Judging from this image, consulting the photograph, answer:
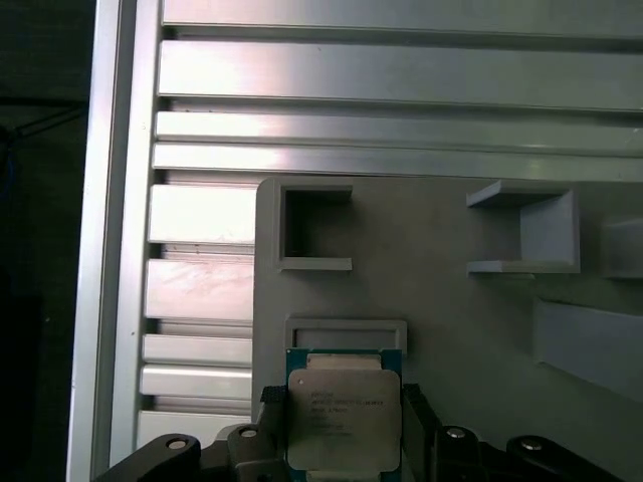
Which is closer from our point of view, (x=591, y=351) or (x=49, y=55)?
(x=591, y=351)

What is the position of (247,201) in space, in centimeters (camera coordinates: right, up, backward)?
(-3.8, 2.3, -21.3)

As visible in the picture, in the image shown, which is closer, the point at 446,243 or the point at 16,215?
the point at 446,243

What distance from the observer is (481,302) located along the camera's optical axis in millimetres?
200

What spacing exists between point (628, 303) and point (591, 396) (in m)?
0.050

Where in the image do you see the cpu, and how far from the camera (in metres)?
(344,416), 0.149 metres

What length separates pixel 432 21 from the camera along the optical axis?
0.215 metres

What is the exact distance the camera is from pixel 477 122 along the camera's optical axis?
8.38 inches

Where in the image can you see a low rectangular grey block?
(347, 332)

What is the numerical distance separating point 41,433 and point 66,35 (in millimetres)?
1082

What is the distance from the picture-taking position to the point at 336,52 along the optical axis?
0.215 metres

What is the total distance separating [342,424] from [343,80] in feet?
0.554

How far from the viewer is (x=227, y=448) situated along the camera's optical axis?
0.354 feet

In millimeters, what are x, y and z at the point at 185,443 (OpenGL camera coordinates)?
(-37, -55, -109)

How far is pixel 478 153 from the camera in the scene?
0.693ft

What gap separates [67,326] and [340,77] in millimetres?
1123

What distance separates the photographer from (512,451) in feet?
0.344

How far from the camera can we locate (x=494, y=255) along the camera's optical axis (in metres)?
0.201
